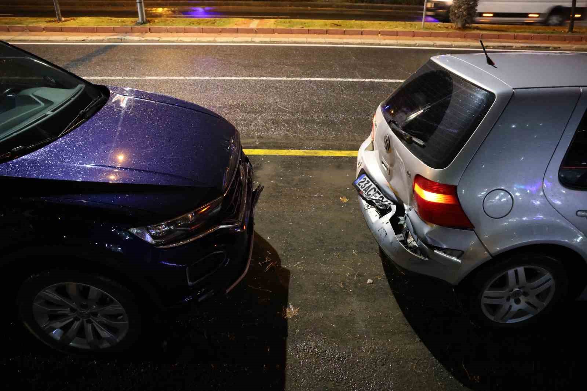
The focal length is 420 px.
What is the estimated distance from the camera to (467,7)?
11977 millimetres

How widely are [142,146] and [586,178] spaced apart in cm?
267

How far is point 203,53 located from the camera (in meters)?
9.31

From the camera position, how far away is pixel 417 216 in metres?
2.63

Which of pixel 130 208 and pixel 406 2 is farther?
pixel 406 2

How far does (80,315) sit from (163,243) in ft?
2.34

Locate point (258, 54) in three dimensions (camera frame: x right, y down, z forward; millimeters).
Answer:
(-771, -3137, 9305)

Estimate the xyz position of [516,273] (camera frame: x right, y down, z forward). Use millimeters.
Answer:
(1370, 478, 2576)

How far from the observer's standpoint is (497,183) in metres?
2.40

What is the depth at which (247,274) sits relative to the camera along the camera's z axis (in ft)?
10.7

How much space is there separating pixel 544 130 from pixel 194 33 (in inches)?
421

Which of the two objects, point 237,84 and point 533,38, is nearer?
point 237,84

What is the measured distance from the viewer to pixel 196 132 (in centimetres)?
297

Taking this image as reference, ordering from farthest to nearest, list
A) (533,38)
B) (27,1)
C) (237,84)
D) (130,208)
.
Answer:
1. (27,1)
2. (533,38)
3. (237,84)
4. (130,208)

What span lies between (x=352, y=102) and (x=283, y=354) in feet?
15.7

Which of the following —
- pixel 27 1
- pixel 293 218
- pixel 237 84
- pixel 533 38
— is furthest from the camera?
pixel 27 1

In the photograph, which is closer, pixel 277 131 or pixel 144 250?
pixel 144 250

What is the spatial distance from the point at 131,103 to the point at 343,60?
6.59 m

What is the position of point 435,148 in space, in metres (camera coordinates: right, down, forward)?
(0.88, -0.29, 2.59)

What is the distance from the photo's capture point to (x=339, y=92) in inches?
275

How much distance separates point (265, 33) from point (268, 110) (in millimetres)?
6232

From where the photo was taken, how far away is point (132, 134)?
2.73m

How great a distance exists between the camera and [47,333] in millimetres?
2475
